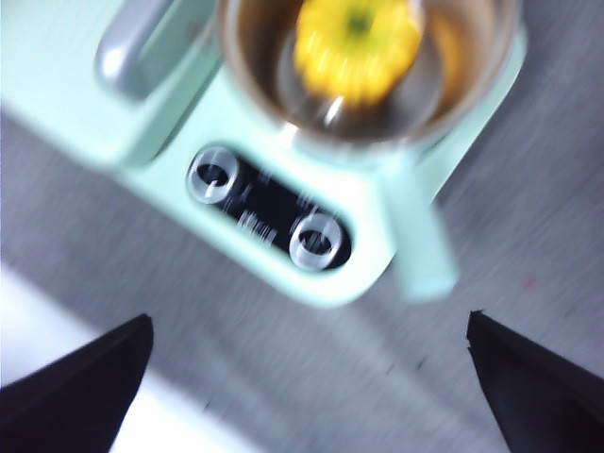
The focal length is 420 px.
(1) If the end effector wanted to touch the pumpkin at x=358, y=44, how should it shift along each of its own axes? Answer in a sentence.
Solution: The fingertips need to go 1.1 in right, 3.2 in up and 6.8 in forward.
